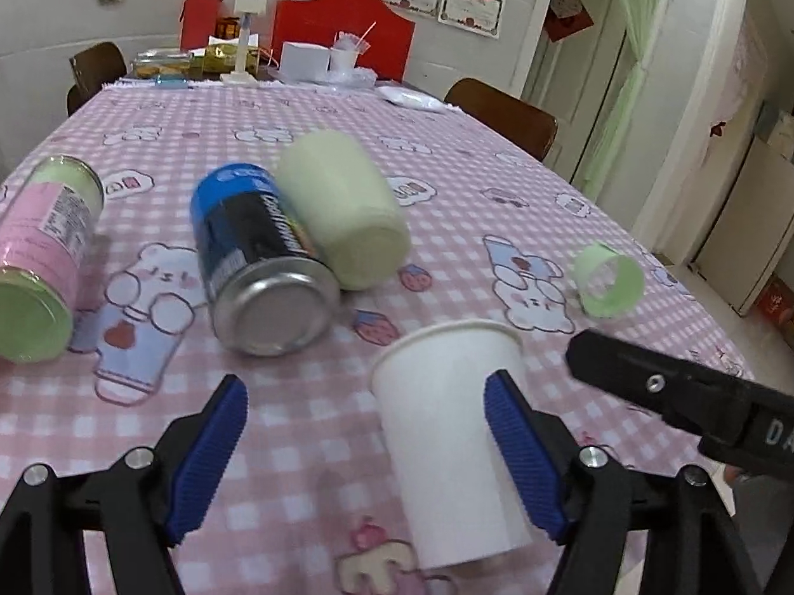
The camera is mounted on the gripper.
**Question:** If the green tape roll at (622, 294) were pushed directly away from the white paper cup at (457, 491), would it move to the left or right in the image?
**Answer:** right

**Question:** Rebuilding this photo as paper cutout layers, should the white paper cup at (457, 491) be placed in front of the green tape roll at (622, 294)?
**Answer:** yes

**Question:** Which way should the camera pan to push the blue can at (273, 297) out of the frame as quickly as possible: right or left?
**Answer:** right

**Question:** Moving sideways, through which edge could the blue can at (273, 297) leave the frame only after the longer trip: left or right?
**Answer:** right

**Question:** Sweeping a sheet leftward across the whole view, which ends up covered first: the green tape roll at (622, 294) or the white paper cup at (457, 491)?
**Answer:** the green tape roll

